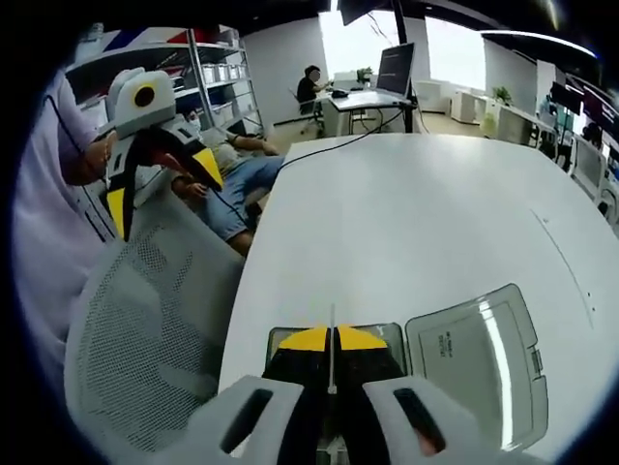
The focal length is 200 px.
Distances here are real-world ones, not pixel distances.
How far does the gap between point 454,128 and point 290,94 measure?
3.399m

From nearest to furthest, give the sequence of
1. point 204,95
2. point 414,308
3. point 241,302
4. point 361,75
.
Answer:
point 414,308
point 241,302
point 204,95
point 361,75

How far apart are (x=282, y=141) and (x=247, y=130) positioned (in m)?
0.712

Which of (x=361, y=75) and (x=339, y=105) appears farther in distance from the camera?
(x=361, y=75)

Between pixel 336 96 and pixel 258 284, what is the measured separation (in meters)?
0.906

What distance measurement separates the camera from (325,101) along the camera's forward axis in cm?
170.6

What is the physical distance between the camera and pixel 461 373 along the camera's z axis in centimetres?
10.8

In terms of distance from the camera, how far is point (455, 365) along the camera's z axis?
0.379 ft

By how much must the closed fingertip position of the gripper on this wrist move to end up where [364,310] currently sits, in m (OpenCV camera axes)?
(0.032, 0.029, 0.089)

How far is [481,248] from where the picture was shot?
0.799ft

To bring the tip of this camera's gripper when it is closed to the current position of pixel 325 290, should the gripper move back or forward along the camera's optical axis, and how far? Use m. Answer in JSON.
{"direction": "forward", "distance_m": 0.116}

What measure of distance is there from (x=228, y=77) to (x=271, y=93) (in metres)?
1.973

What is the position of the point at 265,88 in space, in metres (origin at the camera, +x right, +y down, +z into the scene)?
(-1.311, -3.209, 3.479)

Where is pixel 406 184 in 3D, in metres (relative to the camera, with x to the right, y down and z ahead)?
(0.165, -0.103, 0.383)

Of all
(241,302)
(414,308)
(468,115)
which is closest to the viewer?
(414,308)

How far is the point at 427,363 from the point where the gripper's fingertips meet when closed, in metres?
0.088

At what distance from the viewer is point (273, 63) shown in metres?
3.074

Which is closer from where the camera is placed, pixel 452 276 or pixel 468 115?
pixel 452 276

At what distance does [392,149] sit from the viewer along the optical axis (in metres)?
0.517

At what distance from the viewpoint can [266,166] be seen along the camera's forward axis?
1.040 m

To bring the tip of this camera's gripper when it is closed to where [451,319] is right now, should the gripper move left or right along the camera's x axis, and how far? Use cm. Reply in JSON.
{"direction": "right", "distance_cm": 9.9}

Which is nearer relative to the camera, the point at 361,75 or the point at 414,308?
the point at 414,308

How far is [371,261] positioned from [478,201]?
0.270 metres

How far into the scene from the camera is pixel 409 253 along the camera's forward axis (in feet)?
0.862

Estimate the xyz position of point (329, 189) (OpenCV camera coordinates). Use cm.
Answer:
(0.8, -9.2, 40.2)

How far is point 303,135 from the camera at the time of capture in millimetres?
3218

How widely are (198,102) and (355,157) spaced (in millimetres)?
2128
